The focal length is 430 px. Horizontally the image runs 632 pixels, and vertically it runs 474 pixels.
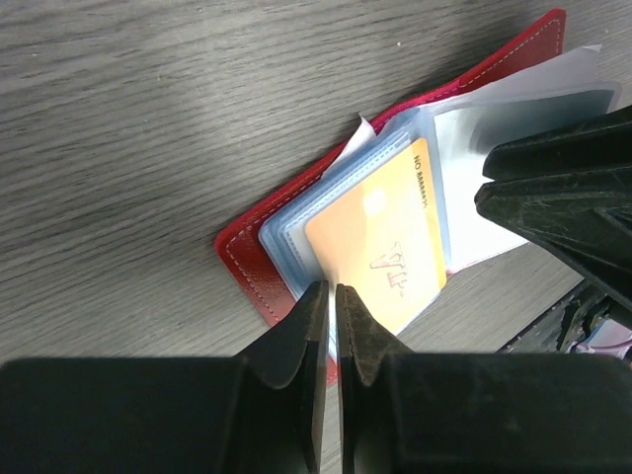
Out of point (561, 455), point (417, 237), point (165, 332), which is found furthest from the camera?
point (417, 237)

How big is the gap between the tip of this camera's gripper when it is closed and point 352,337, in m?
0.056

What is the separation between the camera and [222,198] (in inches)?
4.95

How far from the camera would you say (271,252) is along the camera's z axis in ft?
0.448

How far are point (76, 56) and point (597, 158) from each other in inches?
6.04

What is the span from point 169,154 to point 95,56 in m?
0.027

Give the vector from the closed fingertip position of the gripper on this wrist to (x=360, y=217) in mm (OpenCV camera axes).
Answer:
(11, -25, -3)

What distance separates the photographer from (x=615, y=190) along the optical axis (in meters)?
0.118

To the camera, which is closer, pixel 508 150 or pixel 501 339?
pixel 508 150

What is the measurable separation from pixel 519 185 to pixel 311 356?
90 mm

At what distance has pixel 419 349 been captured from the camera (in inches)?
9.86

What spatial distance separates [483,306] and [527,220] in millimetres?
153

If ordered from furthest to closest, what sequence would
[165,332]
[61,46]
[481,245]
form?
1. [481,245]
2. [165,332]
3. [61,46]

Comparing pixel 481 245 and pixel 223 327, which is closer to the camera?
pixel 223 327

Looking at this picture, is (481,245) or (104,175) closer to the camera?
(104,175)

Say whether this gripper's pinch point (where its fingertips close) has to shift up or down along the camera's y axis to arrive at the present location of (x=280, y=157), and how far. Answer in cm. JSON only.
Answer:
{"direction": "up", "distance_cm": 4.3}

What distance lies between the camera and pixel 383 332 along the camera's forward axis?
0.096 metres

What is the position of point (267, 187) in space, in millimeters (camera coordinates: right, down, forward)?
(-15, -15, 133)

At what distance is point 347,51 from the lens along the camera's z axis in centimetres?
12.7

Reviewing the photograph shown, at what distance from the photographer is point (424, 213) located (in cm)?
16.5

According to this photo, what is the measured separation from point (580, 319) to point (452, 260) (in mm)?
303

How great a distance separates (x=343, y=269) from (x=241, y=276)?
0.119ft

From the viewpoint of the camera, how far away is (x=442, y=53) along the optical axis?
15.0 cm

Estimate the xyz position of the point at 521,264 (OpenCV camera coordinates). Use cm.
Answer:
(14.1, 1.9, 28.4)

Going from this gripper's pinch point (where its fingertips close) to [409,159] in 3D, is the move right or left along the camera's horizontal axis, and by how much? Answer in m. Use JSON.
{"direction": "right", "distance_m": 0.028}

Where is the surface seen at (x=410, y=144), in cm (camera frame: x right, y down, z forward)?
(3.2, -3.1, 14.4)

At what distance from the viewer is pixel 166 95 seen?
0.104 m
